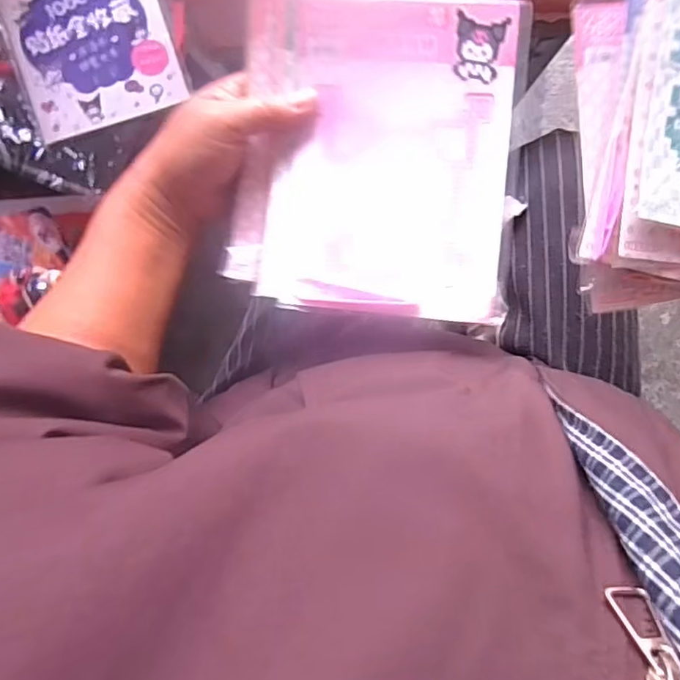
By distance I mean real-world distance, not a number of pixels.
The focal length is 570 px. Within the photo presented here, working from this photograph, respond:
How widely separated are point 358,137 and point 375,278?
8.5 cm

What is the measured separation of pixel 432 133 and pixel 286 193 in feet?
0.312

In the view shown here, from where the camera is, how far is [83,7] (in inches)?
21.99

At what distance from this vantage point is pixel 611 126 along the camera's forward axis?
0.295m

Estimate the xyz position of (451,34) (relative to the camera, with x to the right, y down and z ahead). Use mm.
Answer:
(64, -174, 299)

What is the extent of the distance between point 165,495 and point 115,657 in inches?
1.71

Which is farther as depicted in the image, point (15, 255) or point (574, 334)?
point (15, 255)

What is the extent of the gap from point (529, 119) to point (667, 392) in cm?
64.0

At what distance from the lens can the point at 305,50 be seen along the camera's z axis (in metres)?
0.325

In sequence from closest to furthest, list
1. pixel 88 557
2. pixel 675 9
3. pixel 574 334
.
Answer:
pixel 88 557
pixel 675 9
pixel 574 334

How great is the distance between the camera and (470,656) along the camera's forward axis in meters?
0.154

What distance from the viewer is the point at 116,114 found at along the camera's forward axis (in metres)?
0.572

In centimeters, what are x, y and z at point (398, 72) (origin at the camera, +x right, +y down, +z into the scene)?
(3.6, -15.7, 31.5)

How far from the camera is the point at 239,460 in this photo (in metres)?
0.196

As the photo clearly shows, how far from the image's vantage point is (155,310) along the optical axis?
1.151 feet

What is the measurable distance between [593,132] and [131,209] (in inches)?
10.63

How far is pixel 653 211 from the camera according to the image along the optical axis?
29.3cm

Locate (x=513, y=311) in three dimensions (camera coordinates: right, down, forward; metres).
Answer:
(0.143, -0.025, 0.442)

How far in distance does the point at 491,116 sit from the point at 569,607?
0.250 meters

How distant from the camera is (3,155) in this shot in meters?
0.569

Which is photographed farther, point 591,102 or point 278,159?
point 278,159

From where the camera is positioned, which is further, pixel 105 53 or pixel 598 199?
pixel 105 53

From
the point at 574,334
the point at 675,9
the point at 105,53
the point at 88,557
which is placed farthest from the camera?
the point at 105,53
